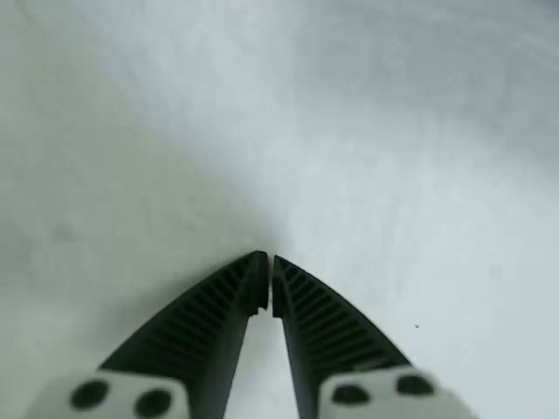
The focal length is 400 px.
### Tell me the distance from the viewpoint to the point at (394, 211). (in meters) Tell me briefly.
From the viewpoint of this photo, the point at (394, 211) is 0.126 m away.

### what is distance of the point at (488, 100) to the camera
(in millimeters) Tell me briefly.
Looking through the camera, the point at (488, 100) is about 121 mm away.

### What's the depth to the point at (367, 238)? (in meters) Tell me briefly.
Relative to the camera, the point at (367, 238) sits at a depth of 0.126 m.

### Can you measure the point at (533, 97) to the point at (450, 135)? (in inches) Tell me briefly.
Taking depth into account, the point at (533, 97) and the point at (450, 135) are 1.1 in apart.

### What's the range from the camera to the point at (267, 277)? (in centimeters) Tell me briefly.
Along the camera's viewing axis, the point at (267, 277) is 12.7 cm out.

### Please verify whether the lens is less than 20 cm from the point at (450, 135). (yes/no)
Yes.

